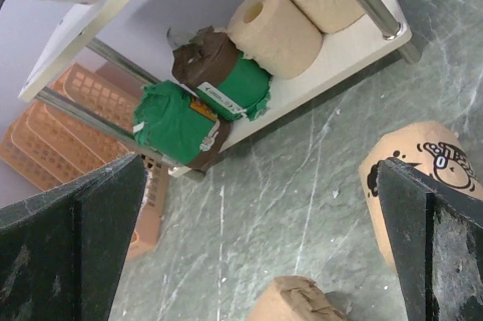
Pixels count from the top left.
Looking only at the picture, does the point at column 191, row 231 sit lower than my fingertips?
yes
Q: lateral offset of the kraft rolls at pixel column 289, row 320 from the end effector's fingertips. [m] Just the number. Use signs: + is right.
+0.016
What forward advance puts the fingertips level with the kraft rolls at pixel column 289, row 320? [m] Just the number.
0.007
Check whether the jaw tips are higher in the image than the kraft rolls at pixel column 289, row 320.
yes
